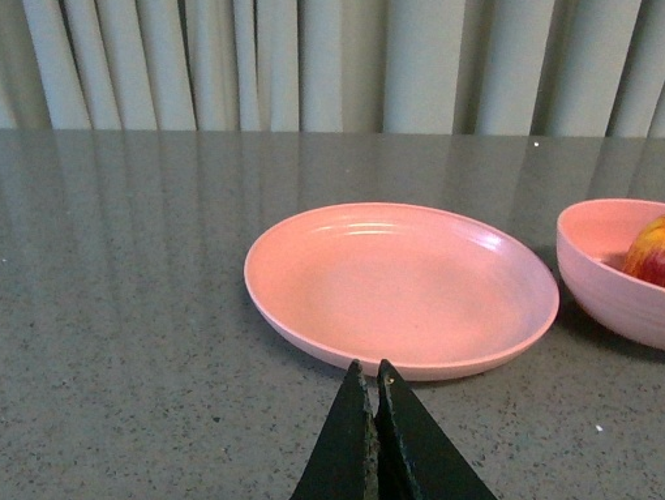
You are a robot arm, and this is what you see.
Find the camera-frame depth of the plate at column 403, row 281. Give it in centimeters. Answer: Maybe 36.4 cm.
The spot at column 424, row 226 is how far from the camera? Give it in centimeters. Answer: 41.2 cm, roughly.
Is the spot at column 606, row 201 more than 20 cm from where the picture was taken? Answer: yes
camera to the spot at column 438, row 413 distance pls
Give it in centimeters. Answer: It's 26.2 cm away.
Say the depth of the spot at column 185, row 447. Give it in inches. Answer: I'd say 9.2 in.
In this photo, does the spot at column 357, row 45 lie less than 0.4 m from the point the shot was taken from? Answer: no
